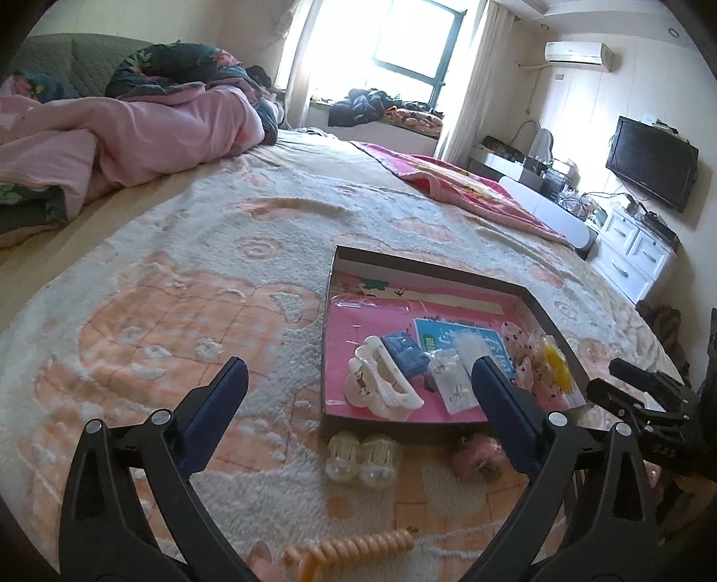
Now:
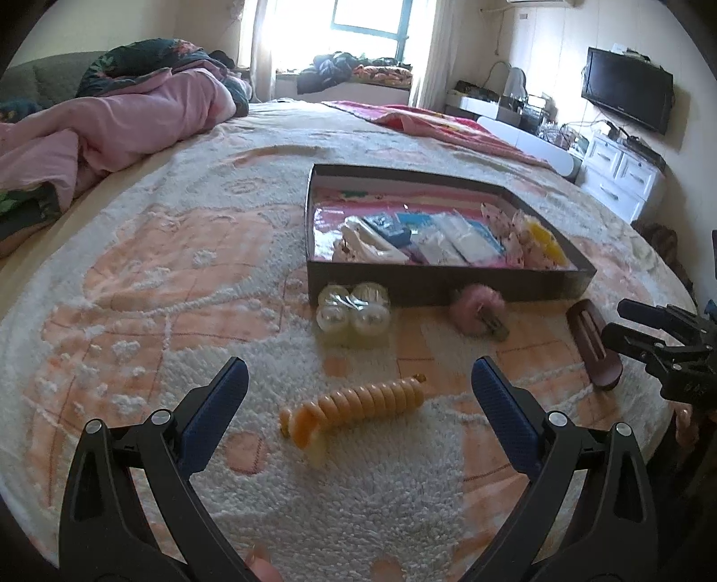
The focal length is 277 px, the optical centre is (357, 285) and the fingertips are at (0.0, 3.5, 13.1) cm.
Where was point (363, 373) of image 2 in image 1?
[363, 517]
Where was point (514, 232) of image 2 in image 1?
[529, 356]
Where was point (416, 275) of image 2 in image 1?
[428, 428]
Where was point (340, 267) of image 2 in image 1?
[354, 422]
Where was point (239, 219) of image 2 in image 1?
[250, 300]
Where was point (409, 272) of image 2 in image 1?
[422, 427]
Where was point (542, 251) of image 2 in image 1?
[552, 377]
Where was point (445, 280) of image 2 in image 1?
[454, 431]
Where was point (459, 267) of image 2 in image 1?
[470, 423]
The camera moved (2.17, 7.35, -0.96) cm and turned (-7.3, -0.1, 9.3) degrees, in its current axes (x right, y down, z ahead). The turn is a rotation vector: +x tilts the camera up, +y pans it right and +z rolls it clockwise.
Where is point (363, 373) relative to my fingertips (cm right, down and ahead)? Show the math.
Same point in image 1: (363, 517)
Lens distortion: too large to triangulate
Depth by eye ≈ 15.5 cm
Right of the camera ≈ 0.4 cm
Down from the camera ≈ 5.1 cm
From the fingertips = (right, down, depth) − fingertips = (0.4, 5.1, 15.5) − (0.0, 3.5, 13.1) = (0.4, 1.6, 2.4) cm
Would the fingertips close on that exact spot? no
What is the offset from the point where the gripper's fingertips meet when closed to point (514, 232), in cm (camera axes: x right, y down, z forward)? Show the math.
Same point in image 1: (529, 356)
Lens distortion: too large to triangulate
Depth by eye ≈ 27.0 cm
Right of the camera ≈ 17.6 cm
Down from the camera ≈ -6.0 cm
From the fingertips = (right, down, depth) − fingertips = (17.6, -6.0, 27.0) − (0.0, 3.5, 13.1) = (17.6, -9.5, 13.9) cm
Would the fingertips close on that exact spot? no
